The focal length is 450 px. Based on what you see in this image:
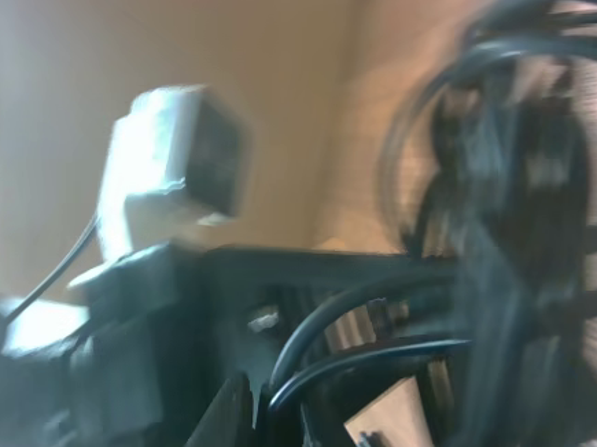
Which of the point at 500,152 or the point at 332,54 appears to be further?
the point at 332,54

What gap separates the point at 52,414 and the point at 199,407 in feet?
0.180

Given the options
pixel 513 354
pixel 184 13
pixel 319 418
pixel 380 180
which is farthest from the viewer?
pixel 184 13

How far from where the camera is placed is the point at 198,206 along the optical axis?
157mm

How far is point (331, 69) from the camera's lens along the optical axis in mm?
826

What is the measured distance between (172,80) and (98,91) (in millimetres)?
134

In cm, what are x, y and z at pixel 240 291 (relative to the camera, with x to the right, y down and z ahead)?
(-1.7, 2.0, 12.9)

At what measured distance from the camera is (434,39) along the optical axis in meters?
0.531

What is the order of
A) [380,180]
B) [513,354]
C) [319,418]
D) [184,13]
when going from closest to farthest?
[319,418], [513,354], [380,180], [184,13]

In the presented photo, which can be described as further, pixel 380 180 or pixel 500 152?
pixel 380 180

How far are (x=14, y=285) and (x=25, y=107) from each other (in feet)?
1.101

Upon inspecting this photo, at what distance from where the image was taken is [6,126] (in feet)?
2.524

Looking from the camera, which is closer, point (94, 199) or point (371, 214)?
point (371, 214)

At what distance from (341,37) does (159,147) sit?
29.42 inches

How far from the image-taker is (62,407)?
0.134 meters

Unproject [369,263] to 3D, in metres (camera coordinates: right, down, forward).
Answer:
(0.020, 0.012, 0.129)

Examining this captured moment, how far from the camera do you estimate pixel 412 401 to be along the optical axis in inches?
18.14

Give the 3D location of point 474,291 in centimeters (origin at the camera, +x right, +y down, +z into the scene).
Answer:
(4.5, 1.8, 11.7)

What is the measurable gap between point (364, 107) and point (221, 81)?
26.8 cm

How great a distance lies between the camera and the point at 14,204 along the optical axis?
0.793 m

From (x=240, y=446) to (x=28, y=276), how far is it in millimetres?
908

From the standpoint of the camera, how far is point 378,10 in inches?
28.45

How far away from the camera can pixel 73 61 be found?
765 millimetres
